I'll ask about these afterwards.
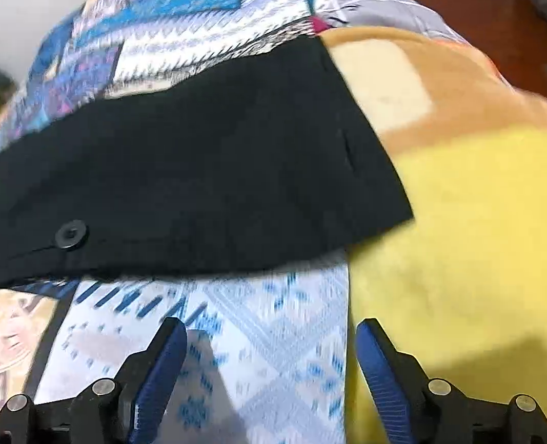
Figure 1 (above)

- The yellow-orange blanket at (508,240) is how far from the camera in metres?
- around 0.109 meters
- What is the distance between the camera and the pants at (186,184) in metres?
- around 0.162 meters
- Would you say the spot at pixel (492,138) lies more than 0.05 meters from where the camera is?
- yep
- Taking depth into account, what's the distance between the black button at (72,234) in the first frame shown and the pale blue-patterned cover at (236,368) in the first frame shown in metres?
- around 0.107 meters
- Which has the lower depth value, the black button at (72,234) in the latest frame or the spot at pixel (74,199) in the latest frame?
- the black button at (72,234) in the latest frame
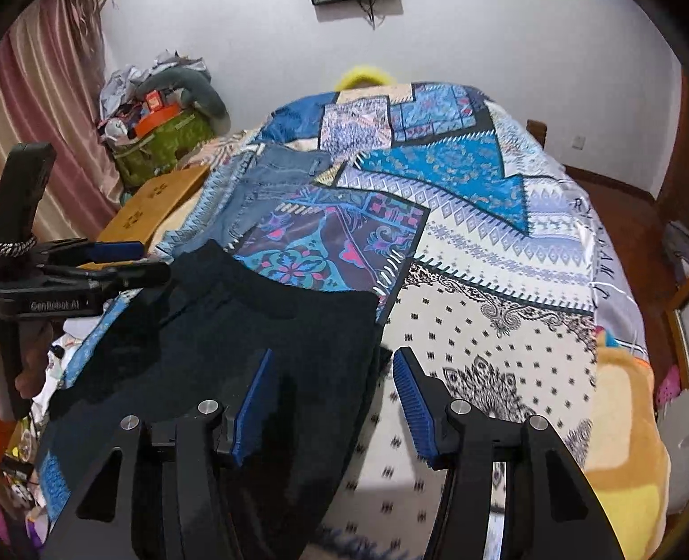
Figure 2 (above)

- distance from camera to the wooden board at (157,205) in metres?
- around 0.630 meters
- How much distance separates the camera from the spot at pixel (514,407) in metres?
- around 0.178 meters
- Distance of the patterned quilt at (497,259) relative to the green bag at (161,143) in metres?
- around 1.608 meters
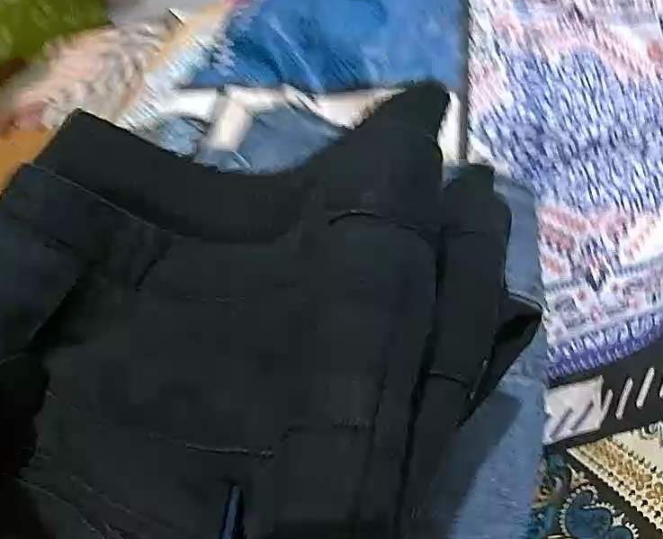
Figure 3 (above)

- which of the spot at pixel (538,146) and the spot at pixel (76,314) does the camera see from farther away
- the spot at pixel (538,146)
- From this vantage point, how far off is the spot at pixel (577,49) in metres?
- around 0.309 meters
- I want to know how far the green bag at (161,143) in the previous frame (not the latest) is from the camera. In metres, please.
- around 1.126 meters
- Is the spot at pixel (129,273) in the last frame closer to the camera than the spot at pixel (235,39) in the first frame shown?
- yep
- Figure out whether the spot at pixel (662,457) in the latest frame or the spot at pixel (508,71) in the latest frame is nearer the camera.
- the spot at pixel (662,457) in the latest frame
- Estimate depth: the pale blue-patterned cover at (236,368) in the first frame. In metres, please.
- around 0.114 meters
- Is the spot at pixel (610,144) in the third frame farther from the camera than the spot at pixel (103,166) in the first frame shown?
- yep
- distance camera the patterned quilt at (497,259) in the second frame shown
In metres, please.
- around 0.287 meters
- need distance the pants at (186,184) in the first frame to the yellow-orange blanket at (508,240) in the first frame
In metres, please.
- around 0.158 meters
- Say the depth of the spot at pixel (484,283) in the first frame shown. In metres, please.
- around 0.109 meters
